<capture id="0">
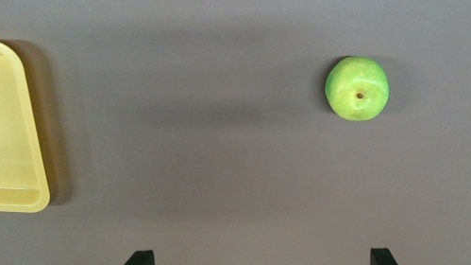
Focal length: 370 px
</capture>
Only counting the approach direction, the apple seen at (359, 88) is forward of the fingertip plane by 0.288 m.
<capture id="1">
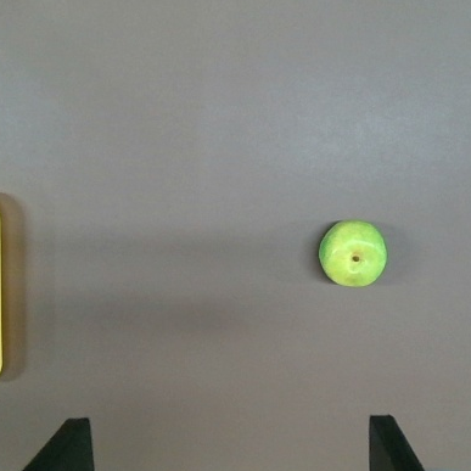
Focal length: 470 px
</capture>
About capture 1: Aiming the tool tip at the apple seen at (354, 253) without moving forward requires 0.122 m right and 0.015 m up.
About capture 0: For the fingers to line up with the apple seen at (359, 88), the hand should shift 0.100 m right.
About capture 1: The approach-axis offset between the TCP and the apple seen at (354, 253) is 0.387 m.
